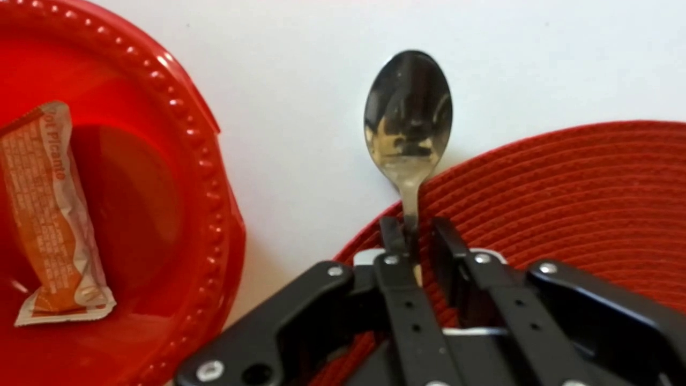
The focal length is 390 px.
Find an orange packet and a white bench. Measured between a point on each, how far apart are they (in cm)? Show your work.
Orange packet: pixel (50, 214), depth ≈ 16.0 cm
White bench: pixel (300, 107), depth ≈ 17.2 cm
Gap in the image plane ≈ 11.0 cm
Depth gap = 17.2 - 16.0 = 1.2 cm
Straight-line distance = √(gap in the image plane² + depth gap²) = √(11.0² + 1.2²) = 11.1 cm
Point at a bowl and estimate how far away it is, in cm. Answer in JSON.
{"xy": [206, 179], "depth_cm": 12.7}
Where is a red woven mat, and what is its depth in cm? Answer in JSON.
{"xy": [578, 203], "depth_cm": 17.3}
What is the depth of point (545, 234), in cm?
17.4
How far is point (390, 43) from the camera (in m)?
0.17
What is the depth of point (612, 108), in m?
0.17
